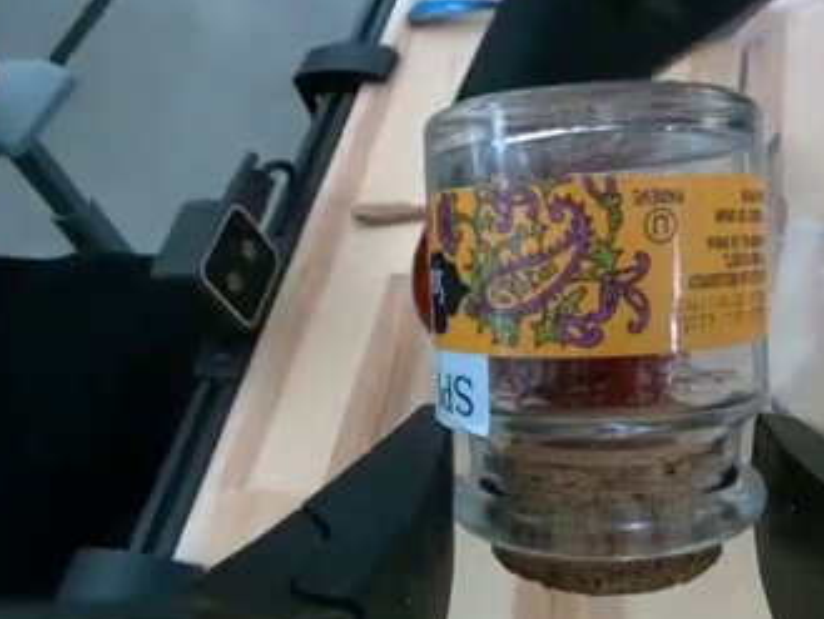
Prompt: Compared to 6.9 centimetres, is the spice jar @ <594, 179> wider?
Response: nope

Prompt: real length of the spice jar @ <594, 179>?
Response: about 5.2 centimetres

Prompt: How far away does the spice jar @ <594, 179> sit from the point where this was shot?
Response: about 8.1 centimetres

